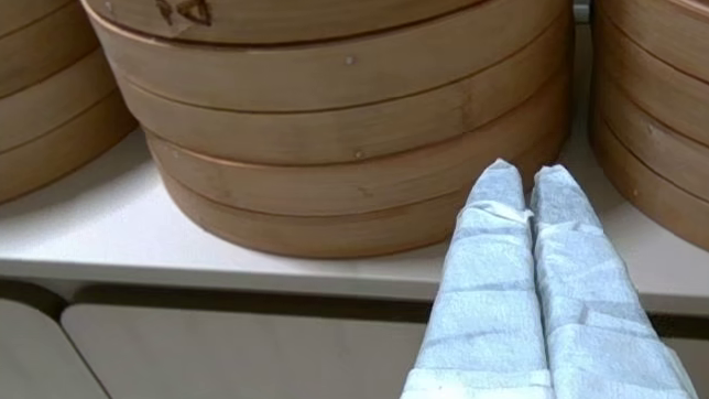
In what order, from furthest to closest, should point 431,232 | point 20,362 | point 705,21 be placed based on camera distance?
point 20,362 → point 431,232 → point 705,21

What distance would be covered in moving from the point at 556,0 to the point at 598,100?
6.6cm

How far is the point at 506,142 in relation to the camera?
1.243 ft

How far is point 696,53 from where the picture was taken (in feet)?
0.99

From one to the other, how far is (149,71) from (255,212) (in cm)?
8.9

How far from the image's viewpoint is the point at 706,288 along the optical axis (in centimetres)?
34.1

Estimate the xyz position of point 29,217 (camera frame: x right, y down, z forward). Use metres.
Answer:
(-0.203, 0.012, 0.488)

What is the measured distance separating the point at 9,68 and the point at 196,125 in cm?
15.8

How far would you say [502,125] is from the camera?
369mm

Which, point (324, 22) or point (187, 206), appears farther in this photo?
point (187, 206)

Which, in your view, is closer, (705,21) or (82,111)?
(705,21)

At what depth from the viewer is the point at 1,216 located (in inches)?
19.47

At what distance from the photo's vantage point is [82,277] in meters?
0.46

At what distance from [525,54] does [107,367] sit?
14.20 inches

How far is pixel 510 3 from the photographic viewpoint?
331mm

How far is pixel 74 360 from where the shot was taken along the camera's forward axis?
0.53m

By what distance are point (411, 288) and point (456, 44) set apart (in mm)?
137

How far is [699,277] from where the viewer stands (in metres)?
0.35

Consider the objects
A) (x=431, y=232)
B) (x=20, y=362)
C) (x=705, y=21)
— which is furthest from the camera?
(x=20, y=362)

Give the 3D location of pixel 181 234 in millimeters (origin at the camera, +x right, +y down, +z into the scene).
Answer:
(-102, 21, 451)

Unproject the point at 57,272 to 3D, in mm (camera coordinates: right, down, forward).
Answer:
(-177, 45, 462)

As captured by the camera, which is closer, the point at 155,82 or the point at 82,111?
the point at 155,82
